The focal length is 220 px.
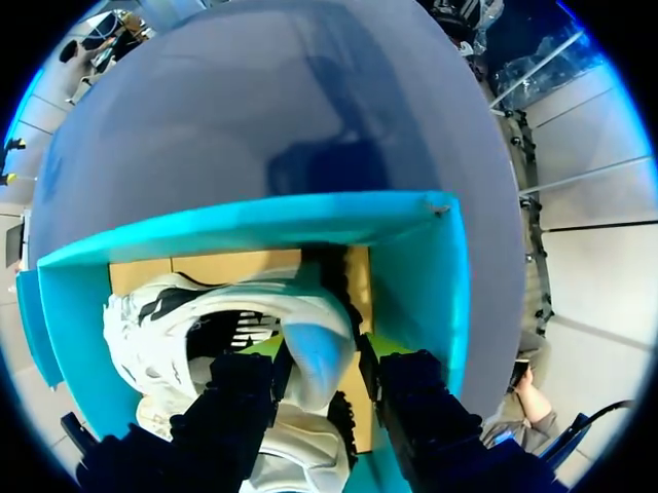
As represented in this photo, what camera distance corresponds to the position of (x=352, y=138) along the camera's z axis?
0.208m

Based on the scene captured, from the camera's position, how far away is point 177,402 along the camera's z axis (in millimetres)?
95

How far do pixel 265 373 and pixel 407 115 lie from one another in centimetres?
27.7

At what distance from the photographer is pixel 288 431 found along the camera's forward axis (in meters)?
0.133

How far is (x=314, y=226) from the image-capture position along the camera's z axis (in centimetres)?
8.0

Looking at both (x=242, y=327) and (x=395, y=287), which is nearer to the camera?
(x=395, y=287)

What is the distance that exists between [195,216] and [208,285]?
6.31 inches

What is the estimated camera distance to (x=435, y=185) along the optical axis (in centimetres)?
20.9

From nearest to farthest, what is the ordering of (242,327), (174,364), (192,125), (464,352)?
(464,352) < (174,364) < (242,327) < (192,125)

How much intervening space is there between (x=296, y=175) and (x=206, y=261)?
0.127 metres

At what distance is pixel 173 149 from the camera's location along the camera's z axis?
8.03 inches

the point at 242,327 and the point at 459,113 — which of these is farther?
the point at 459,113

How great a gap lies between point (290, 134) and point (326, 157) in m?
0.049

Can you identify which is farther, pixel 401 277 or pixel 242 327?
pixel 242 327

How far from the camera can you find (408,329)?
0.110m

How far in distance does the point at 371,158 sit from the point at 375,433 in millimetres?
310

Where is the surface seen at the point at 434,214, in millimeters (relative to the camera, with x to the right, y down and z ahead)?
(37, -13, 68)

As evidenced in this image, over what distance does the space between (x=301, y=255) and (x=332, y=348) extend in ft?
0.394

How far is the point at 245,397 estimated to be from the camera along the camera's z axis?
0.193 feet

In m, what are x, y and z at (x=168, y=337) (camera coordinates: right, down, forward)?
(-0.095, 0.051, 0.097)

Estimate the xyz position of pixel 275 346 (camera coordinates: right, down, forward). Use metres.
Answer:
(-0.025, 0.046, 0.095)

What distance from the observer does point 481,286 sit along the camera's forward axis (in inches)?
8.29

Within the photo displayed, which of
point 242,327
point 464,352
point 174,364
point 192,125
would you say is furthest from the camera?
point 192,125
